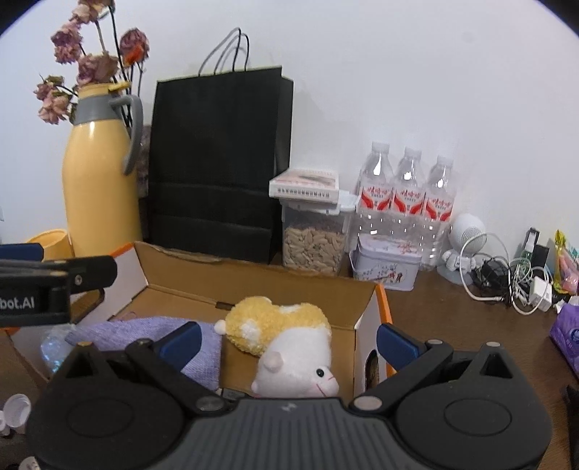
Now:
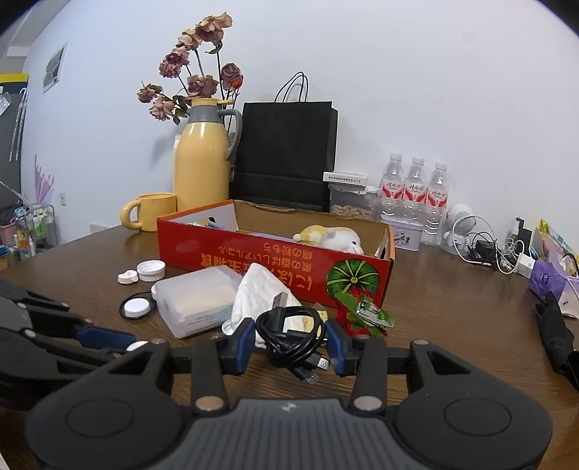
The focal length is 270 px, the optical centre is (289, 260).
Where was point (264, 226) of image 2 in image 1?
[181, 280]
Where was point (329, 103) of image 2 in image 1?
[278, 70]
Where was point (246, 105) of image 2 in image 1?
[160, 85]
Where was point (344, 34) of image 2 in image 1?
out of view
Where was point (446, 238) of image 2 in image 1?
[446, 259]
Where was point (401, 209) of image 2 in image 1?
[388, 224]
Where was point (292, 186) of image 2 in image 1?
[227, 200]
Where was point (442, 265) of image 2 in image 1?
[448, 319]
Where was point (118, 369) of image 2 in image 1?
on the gripper
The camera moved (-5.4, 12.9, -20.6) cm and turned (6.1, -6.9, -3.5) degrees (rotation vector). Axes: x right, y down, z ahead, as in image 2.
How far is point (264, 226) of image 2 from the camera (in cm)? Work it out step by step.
Same point in image 1: (181, 280)
Lens distortion: too large to triangulate
Depth by eye ≈ 56.0 cm
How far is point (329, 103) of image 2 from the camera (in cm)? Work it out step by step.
Same point in image 1: (278, 70)
Lens distortion: too large to triangulate
Depth by eye ≈ 55.9 cm
